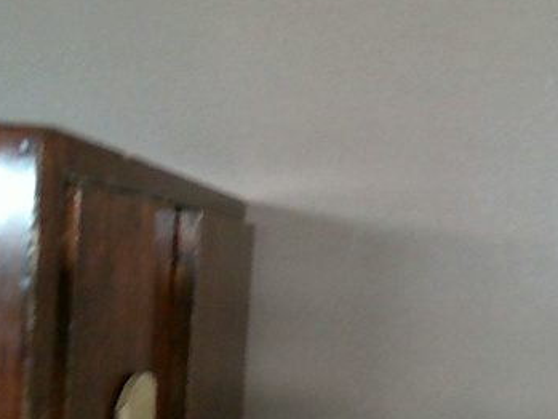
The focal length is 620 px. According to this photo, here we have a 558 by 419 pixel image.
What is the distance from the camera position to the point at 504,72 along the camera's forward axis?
335 millimetres

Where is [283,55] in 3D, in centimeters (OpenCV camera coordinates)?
(0.4, -8.7, 36.0)

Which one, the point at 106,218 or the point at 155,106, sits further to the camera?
the point at 155,106

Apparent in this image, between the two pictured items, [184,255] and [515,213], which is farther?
[515,213]

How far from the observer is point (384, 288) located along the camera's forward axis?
0.339m

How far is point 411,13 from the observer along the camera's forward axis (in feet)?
1.141

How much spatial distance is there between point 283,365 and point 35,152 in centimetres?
22.5

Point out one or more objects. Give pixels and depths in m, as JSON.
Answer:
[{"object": "drawer", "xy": [135, 343], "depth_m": 0.205}]

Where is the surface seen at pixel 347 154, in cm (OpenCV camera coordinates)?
(3.9, -3.1, 34.8)

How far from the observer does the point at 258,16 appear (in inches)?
14.34

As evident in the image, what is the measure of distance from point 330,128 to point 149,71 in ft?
0.364

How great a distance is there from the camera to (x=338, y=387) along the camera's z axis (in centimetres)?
33.9

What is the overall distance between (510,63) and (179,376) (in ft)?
0.788

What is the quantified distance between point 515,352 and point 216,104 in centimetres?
21.8

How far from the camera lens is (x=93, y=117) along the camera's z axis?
378 millimetres

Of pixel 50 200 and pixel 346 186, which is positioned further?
pixel 346 186

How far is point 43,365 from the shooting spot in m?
0.155

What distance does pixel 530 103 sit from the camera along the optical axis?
332 mm
